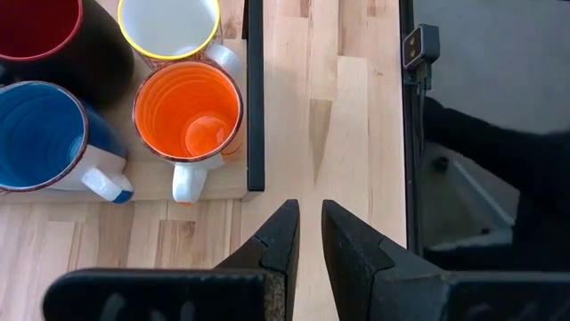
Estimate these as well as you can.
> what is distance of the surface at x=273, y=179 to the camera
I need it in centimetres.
Its depth is about 37.4 centimetres.
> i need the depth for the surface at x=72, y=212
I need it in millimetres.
About 347 millimetres.
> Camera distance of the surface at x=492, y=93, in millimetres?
Depth: 415 millimetres.
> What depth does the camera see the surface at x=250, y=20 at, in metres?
About 0.227 metres.
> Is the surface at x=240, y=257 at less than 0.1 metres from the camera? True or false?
True.
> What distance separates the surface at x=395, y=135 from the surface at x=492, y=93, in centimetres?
About 16.1 centimetres apart.
